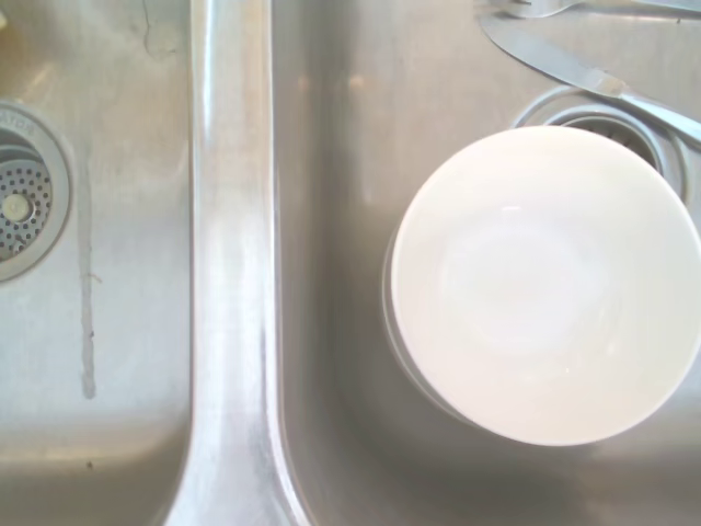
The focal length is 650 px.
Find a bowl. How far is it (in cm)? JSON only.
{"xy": [542, 285], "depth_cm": 33.5}
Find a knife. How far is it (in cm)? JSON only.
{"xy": [592, 77], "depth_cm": 40.9}
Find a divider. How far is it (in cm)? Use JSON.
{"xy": [231, 264], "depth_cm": 21.4}
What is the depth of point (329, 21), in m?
0.408
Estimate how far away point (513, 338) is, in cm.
33.1
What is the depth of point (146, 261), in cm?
40.3
